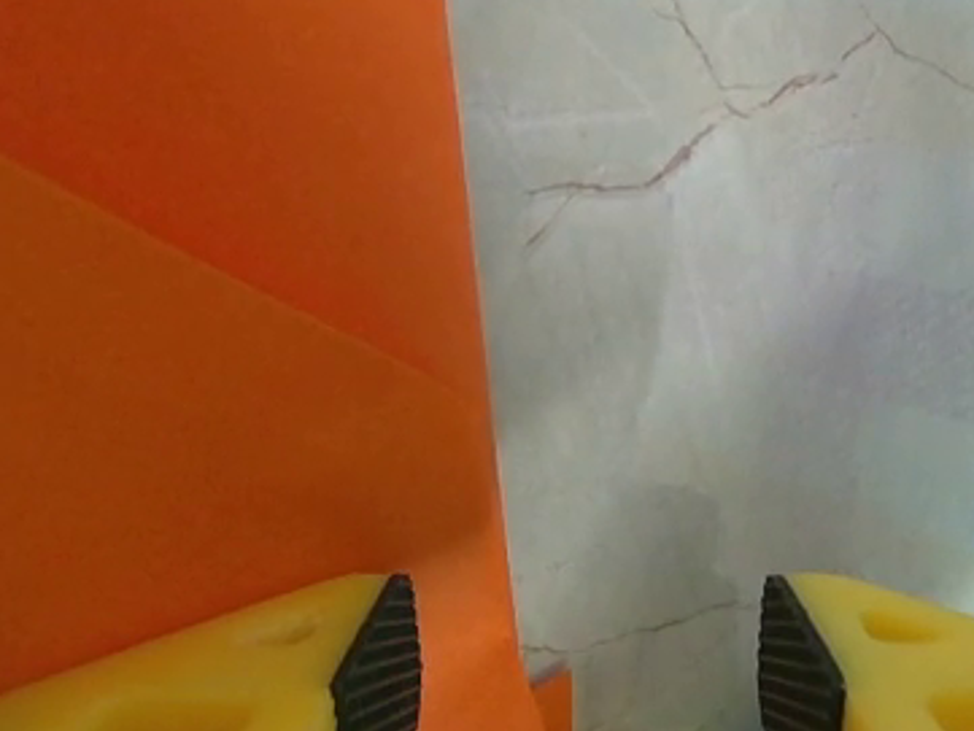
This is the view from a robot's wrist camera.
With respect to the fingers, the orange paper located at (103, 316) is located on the left.
